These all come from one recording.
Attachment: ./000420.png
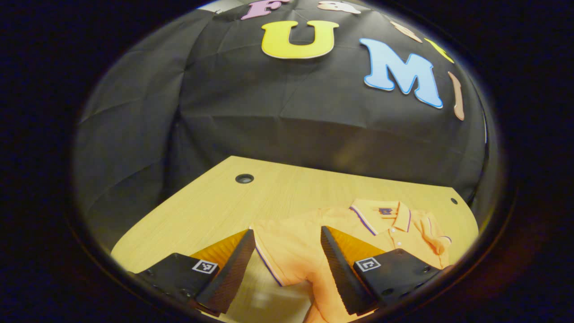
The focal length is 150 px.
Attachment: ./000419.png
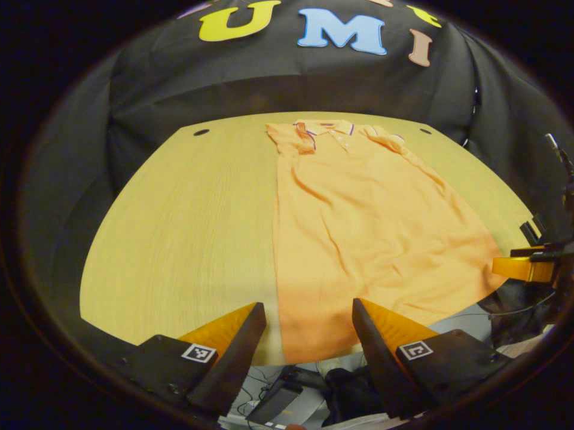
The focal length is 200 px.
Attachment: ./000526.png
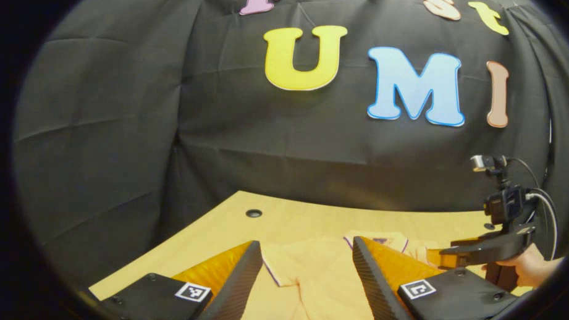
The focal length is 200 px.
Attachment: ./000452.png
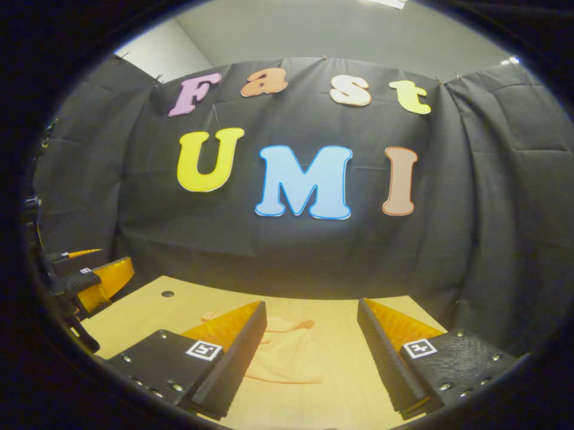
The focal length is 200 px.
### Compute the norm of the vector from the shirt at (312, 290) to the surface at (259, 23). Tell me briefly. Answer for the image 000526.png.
Around 1147 millimetres, point to point.

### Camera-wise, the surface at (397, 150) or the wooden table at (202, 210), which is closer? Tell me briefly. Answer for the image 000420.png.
The wooden table at (202, 210), I think.

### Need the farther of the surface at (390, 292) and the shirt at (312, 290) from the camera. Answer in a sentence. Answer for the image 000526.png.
The shirt at (312, 290) is farther.

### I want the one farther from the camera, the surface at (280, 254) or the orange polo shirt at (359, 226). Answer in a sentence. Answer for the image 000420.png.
It's the orange polo shirt at (359, 226).

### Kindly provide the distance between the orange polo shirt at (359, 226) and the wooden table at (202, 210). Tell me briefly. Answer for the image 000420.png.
About 356 millimetres.

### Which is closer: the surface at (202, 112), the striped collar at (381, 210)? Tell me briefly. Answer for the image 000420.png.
Should be the striped collar at (381, 210).

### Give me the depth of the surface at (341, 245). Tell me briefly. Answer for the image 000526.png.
About 477 millimetres.

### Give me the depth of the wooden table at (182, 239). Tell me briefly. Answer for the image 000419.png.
268 millimetres from the camera.

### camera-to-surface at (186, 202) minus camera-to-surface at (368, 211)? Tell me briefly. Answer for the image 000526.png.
by 375 millimetres

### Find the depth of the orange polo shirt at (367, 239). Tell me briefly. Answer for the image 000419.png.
Depth: 250 millimetres.

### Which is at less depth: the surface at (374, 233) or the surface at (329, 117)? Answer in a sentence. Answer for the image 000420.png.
It's the surface at (374, 233).

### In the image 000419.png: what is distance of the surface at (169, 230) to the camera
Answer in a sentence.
The depth is 281 millimetres.

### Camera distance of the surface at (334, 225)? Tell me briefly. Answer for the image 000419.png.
270 millimetres from the camera.

